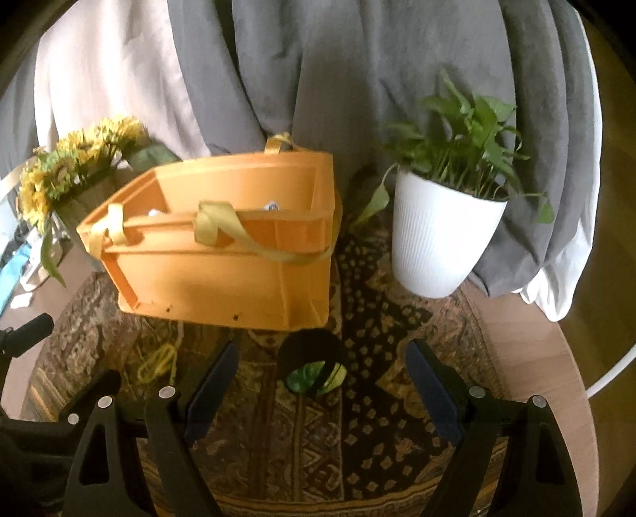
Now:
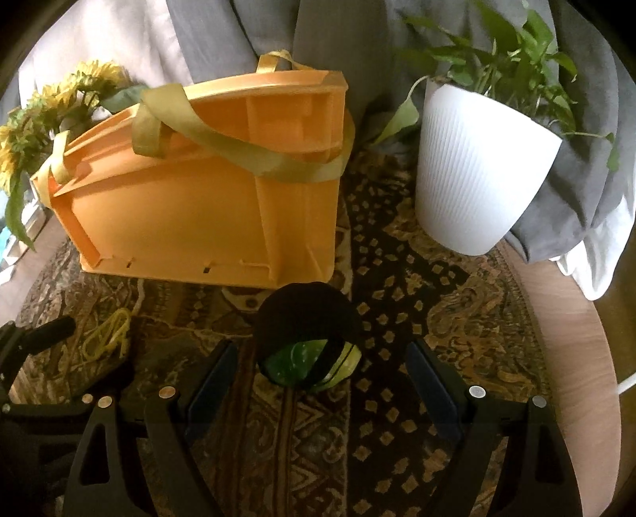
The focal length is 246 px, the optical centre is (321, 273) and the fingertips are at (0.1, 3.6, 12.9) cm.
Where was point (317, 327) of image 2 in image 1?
[319, 356]
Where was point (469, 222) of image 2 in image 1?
[431, 274]
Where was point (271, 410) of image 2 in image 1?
[288, 412]
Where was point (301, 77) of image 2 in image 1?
[299, 159]
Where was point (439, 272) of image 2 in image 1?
[408, 314]
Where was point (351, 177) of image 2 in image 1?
[341, 240]
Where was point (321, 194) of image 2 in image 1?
[319, 266]
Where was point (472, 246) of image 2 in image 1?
[436, 291]
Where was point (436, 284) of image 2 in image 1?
[405, 323]
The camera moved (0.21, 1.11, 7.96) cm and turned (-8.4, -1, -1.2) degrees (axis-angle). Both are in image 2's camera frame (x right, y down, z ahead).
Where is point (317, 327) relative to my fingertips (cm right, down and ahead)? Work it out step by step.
In image 1: (319, 356)
Lens distortion: too large to triangulate
Estimated depth: about 11.0 cm
Right of the camera = (x - centre x) * depth / focal length = (317 - 321) * 11.0 / 246 = -0.2 cm
Down from the camera = (y - centre y) * depth / focal length = (327 - 273) * 11.0 / 246 = 2.4 cm
Offset = (right, down, depth) - fingertips = (-0.2, 2.4, 11.0) - (0.1, 3.6, 12.9) = (-0.3, -1.2, -1.9) cm
Between the fingers? maybe
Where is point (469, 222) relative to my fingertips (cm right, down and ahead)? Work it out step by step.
In image 1: (431, 274)
Lens distortion: too large to triangulate
Estimated depth: about 19.6 cm
Right of the camera: about 13.8 cm
Down from the camera: about -4.7 cm
Offset = (right, down, depth) - fingertips = (13.8, -4.7, 19.6) - (0.1, 3.6, 12.9) = (13.7, -8.3, 6.7) cm
Between the fingers? no
